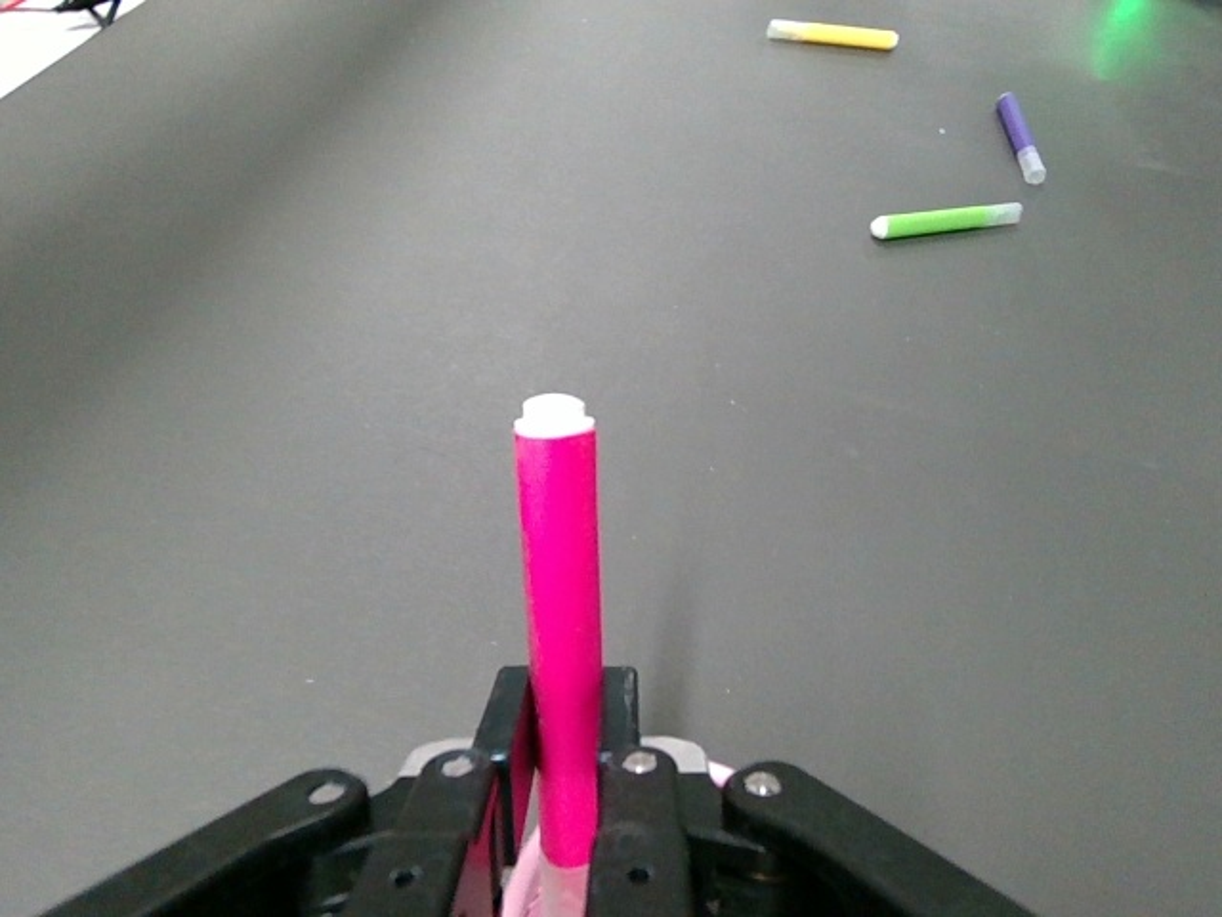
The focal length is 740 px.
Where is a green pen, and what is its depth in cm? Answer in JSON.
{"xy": [995, 214], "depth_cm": 55.5}
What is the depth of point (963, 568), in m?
0.37
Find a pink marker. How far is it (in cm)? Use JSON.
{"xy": [554, 434], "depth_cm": 13.0}
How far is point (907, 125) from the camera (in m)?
0.64
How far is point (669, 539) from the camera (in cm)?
35.9
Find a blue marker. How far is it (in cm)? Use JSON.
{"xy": [1007, 106], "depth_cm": 66.4}
